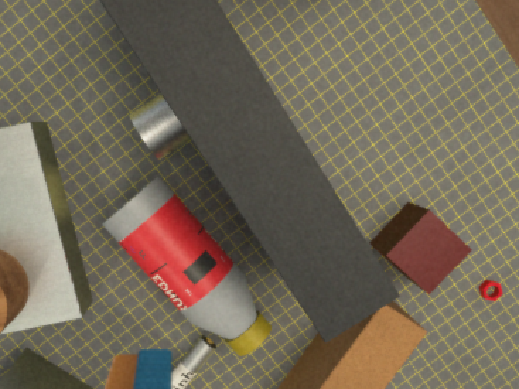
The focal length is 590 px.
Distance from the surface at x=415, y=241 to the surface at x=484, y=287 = 0.08 meters
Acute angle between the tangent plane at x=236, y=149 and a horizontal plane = 0 deg
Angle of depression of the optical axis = 81 deg
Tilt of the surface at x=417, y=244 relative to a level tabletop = 0 deg
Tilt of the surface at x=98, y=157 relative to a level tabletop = 0 deg
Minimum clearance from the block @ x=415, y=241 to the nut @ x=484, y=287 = 0.04 meters
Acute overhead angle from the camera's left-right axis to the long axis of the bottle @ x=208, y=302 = 50 deg
